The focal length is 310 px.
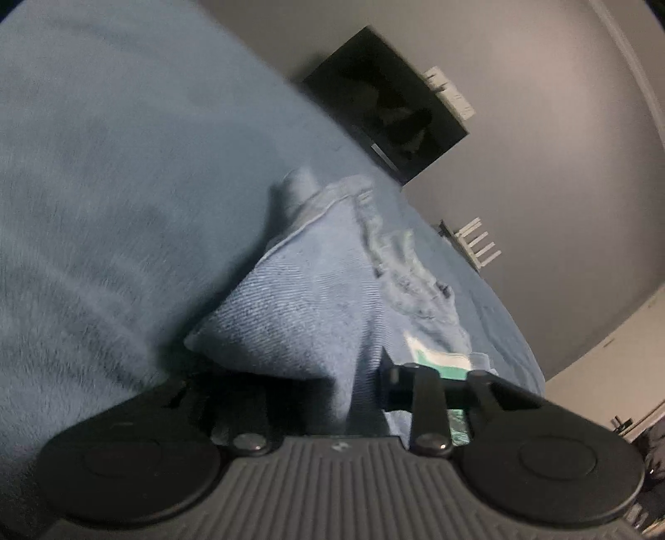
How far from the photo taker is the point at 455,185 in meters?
1.799

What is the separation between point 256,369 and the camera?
0.107 m

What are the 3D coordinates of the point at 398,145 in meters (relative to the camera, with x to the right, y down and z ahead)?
(0.336, -0.792, 1.614)

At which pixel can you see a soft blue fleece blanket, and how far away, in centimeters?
[125,187], 12.3 centimeters

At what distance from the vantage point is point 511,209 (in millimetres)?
1827

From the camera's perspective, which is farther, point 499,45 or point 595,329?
point 595,329

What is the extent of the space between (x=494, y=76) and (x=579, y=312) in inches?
79.76

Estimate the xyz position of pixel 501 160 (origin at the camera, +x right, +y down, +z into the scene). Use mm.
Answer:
(1052, -810, 1693)

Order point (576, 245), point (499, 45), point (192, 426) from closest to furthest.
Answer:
point (192, 426) → point (499, 45) → point (576, 245)

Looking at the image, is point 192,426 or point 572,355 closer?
point 192,426

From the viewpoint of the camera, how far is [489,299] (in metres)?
0.816

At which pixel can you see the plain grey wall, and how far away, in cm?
(540, 146), 160.7 cm

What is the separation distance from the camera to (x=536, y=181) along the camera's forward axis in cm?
171.8

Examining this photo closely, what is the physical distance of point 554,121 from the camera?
1506 mm

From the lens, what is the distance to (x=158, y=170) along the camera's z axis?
14.5cm

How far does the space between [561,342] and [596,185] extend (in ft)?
4.619

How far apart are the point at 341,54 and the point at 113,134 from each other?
174.9 centimetres

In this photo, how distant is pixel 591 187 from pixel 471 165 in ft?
3.410

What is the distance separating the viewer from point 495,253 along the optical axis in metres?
1.974
